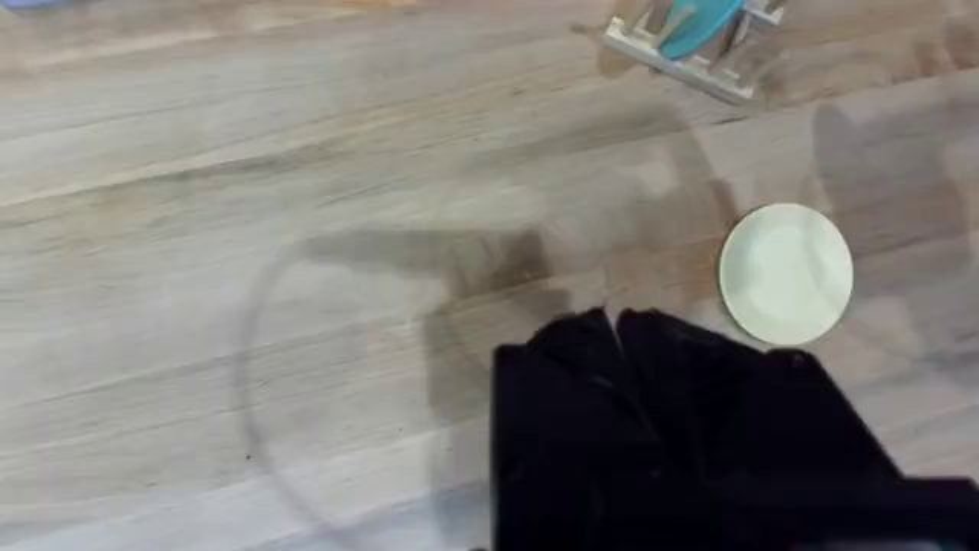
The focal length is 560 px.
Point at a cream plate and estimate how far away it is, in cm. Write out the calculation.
Location: (785, 274)
Edges: (716, 274), (852, 274)
Size in pixels = 852 − 716 = 136 px
True size ≈ 11.6 cm
Depth = focal length × true size ÷ size in pixels = 560 × 11.6 ÷ 136 = 47.8 cm
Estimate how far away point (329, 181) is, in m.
0.416
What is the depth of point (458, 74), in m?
0.430
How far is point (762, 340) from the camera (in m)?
0.448
